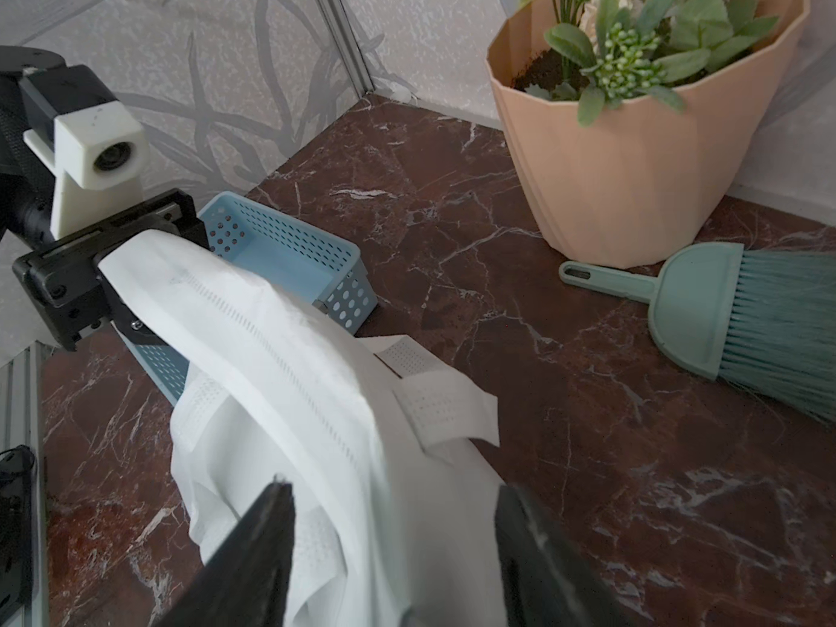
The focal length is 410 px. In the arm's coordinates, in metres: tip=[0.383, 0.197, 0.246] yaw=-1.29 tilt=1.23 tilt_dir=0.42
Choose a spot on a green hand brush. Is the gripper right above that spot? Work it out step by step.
Green hand brush: at (746, 313)
Spot straight below the gripper: (529, 608)
Gap right in the image ≈ 0.198 m
Gap up in the image ≈ 0.161 m
Image right, in the arm's axes = (cos(yaw), sin(yaw)) = (cos(-1.29), sin(-1.29)) = (0.277, -0.961)
Image up, in the arm's axes = (-sin(yaw), cos(yaw)) = (0.961, 0.277)
Move = gap right × image right + gap up × image up = 0.198 × (0.277, -0.961) + 0.161 × (0.961, 0.277) = (0.210, -0.146) m
Target = tip + move = (0.383, 0.197) + (0.210, -0.146) = (0.593, 0.051) m
Length of the move = √(0.210² + (-0.146)²) = 0.256 m
Lined up (within 0.02 m)? 0.256 ≥ 0.02, so no
